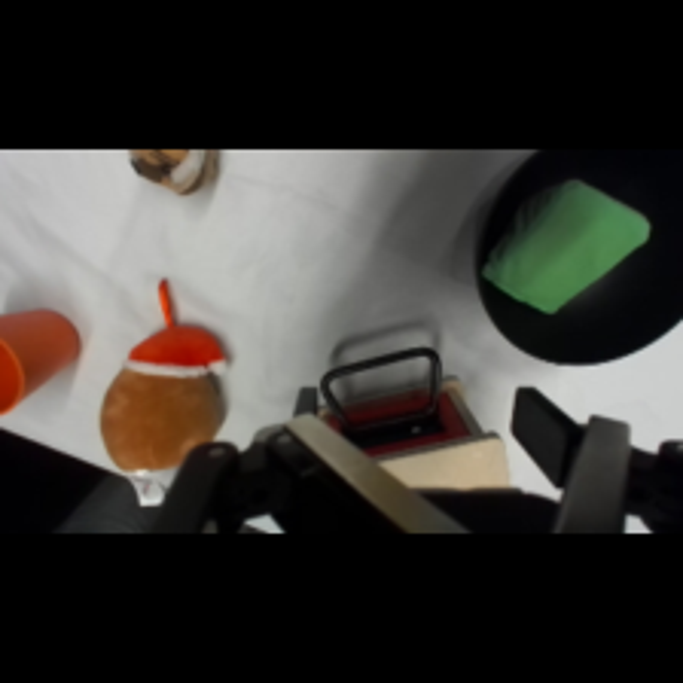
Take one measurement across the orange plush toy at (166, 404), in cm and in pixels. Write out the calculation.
Physical span ≈ 13.4 cm
Edges: (134, 471), (202, 331)
Span in pixels = √((202 - 134)² + (471 - 331)²) = 156 px
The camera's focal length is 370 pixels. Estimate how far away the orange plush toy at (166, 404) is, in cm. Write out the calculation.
Distance from the camera = focal length · physical span / span in pixels = 370 · 13.4 / 156 = 31.8 cm
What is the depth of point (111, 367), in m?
0.368
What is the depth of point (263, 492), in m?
0.105
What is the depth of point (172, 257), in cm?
33.2
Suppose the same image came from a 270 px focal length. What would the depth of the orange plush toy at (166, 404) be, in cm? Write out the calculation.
Distance from the camera = focal length · physical span / span in pixels = 270 · 13.4 / 156 = 23.2 cm
